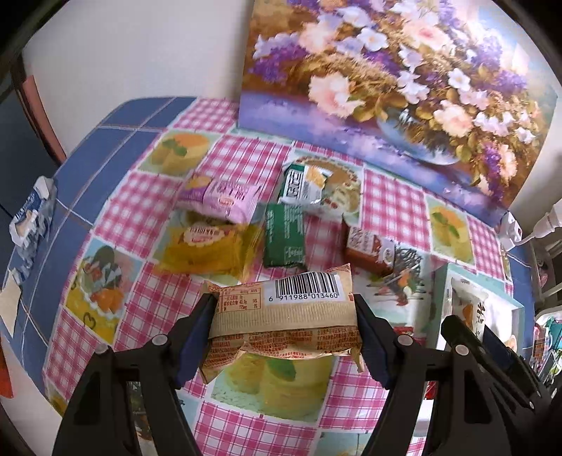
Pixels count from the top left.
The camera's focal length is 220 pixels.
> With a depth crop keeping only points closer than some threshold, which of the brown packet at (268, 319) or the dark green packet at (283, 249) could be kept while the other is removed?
The brown packet.
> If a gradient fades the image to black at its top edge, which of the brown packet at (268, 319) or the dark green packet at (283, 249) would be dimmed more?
The dark green packet.
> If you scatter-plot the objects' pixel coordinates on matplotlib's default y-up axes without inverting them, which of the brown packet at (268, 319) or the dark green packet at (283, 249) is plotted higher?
The brown packet.
